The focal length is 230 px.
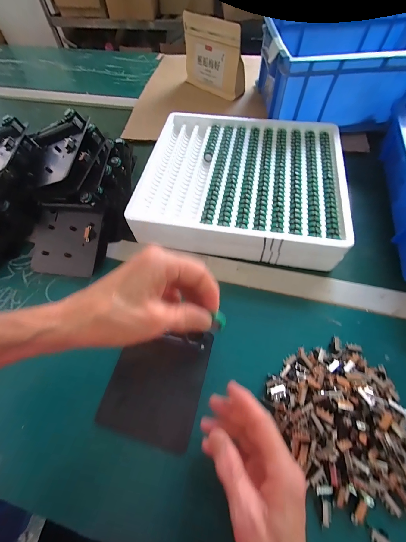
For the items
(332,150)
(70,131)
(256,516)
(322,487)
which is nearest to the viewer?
(256,516)

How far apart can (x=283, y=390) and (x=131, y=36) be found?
89.96 inches

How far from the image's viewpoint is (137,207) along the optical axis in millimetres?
351

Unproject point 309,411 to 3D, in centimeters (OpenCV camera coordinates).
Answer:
(10.7, 14.3, 22.9)

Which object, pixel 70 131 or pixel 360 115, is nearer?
pixel 70 131

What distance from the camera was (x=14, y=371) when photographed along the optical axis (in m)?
0.266

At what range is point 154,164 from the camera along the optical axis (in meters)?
0.402

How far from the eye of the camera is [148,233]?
355 millimetres

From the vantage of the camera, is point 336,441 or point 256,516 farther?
point 336,441

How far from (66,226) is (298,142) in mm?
428

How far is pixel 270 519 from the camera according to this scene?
0.157 metres

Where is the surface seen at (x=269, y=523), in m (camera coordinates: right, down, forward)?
(0.047, 0.178, 0.156)

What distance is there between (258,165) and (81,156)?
283 millimetres

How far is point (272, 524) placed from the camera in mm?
155

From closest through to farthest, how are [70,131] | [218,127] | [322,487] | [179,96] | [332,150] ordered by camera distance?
[322,487] < [70,131] < [332,150] < [218,127] < [179,96]

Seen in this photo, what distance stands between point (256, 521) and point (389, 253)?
0.396 metres

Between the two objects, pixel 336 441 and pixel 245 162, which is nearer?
pixel 336 441

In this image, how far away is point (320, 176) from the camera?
0.378m

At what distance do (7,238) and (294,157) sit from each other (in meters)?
0.499

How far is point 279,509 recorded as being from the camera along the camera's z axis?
0.158 meters

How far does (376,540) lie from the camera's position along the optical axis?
7.86 inches

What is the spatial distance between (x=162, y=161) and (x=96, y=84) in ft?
1.732

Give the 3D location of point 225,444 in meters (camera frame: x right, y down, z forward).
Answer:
(0.019, 0.149, 0.191)
